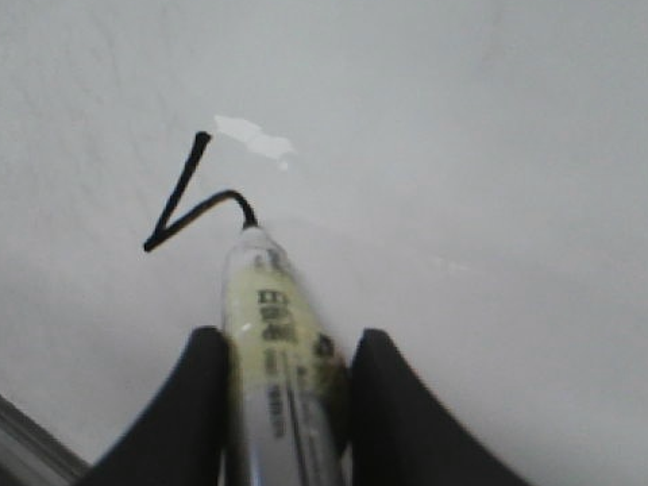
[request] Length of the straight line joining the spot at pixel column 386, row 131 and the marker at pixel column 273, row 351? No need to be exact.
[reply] About 4 in, straight-line.
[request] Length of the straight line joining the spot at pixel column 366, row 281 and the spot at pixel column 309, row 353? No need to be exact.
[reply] About 3 in, straight-line.
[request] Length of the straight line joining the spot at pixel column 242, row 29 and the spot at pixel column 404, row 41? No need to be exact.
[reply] About 2 in, straight-line.
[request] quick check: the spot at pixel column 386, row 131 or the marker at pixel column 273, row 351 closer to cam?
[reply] That's the marker at pixel column 273, row 351.
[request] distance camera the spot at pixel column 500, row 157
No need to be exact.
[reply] Estimated at 6 in.
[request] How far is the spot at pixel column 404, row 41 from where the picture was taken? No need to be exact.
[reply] 7 in from the camera.
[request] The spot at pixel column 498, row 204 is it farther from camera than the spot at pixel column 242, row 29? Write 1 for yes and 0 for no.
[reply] 0
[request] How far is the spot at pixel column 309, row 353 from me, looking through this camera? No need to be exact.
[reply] It's about 4 in away.
